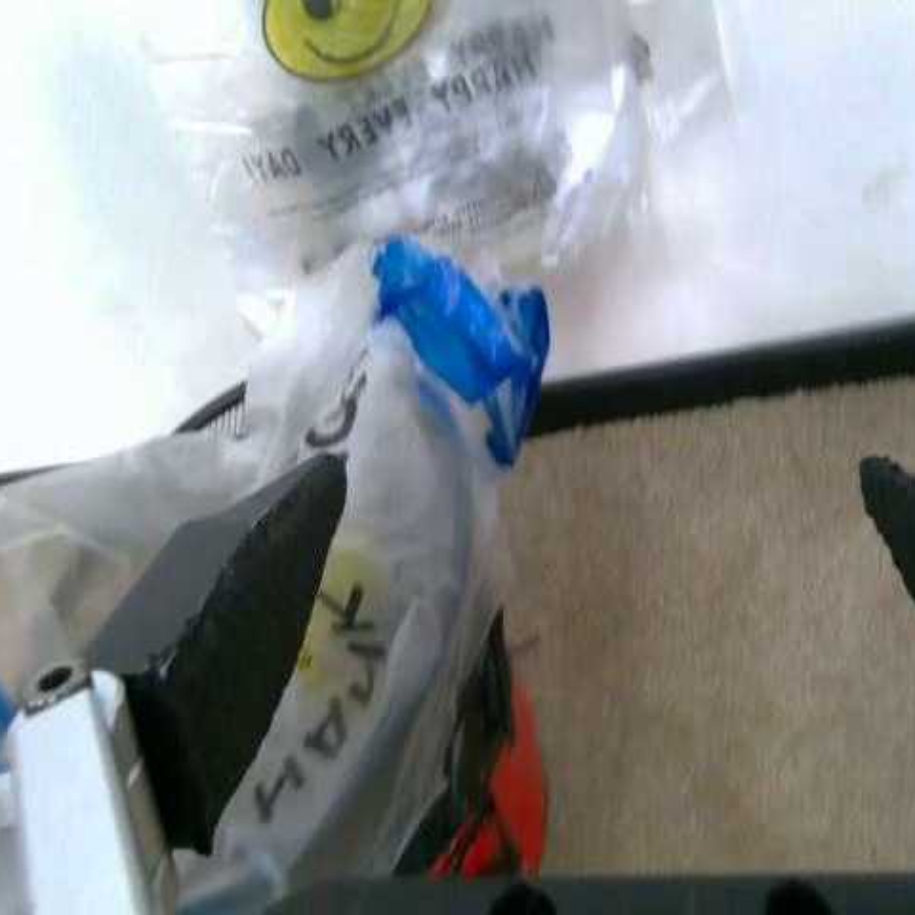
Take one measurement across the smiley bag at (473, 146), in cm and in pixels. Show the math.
Physical size ≈ 32.7 cm
Edge pixels: (180, 146), (641, 146)
Size in the image = 641 - 180 = 461 px
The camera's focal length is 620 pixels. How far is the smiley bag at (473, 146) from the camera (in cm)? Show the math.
Depth = focal length · physical size / size in the image = 620 · 32.7 / 461 = 44.0 cm
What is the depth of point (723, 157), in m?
0.47
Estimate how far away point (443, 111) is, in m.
0.42
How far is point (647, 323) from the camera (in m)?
0.57
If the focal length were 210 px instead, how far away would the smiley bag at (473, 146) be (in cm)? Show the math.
Depth = focal length · physical size / size in the image = 210 · 32.7 / 461 = 14.9 cm
